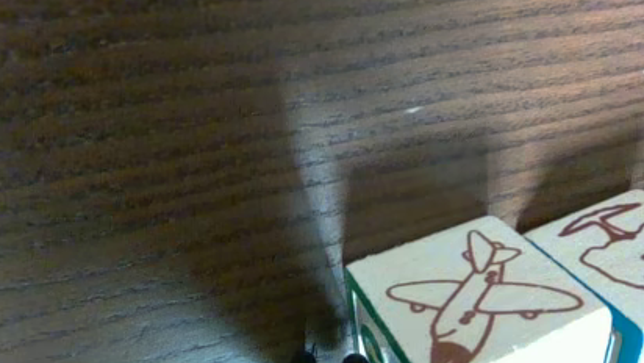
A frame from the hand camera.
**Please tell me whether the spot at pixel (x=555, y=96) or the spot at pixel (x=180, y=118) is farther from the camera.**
the spot at pixel (x=555, y=96)

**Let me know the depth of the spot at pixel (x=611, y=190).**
10.7 centimetres

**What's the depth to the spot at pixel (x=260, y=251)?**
8.1 centimetres

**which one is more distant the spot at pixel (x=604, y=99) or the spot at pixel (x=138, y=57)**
the spot at pixel (x=604, y=99)

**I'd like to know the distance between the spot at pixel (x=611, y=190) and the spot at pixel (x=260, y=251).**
7.7 centimetres

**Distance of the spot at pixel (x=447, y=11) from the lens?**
7.5 centimetres

